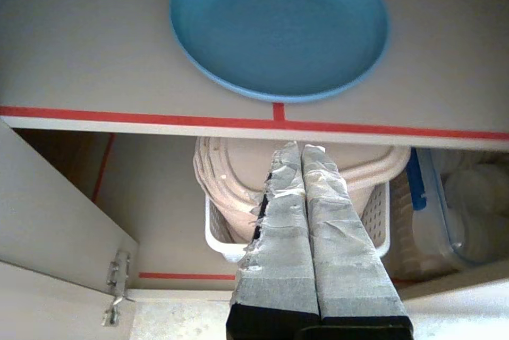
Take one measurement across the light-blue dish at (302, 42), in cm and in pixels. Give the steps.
True size: about 18.3 cm
Edge pixels: (179, 42), (385, 42)
Size in the image = 385 - 179 = 206 px
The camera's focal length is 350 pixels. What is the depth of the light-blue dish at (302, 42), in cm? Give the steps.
Distance = focal length * true size / size in the image = 350 * 18.3 / 206 = 31.1 cm
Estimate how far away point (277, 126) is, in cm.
29.3
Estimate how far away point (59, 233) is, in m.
0.359
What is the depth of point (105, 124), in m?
0.280
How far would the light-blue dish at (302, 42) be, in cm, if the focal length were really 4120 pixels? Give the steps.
Distance = focal length * true size / size in the image = 4120 * 18.3 / 206 = 366.0 cm
